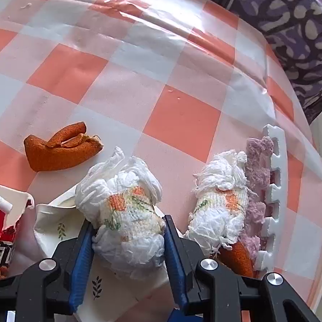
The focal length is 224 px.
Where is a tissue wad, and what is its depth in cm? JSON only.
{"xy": [125, 218], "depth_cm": 9.6}
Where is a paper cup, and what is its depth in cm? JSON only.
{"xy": [103, 294], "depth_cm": 9.9}
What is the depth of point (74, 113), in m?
0.170
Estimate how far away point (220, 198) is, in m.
0.133
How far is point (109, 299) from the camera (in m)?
0.098
